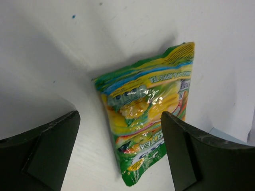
(1) Give the horizontal offset in the image from the fingertips to the snack seen at (147,115). I need it in cm.
Solution: 3.0 centimeters right.
(2) What's the approach-axis offset to the snack seen at (147,115) from the fingertips? I need it in cm.
Solution: 0.8 centimeters.
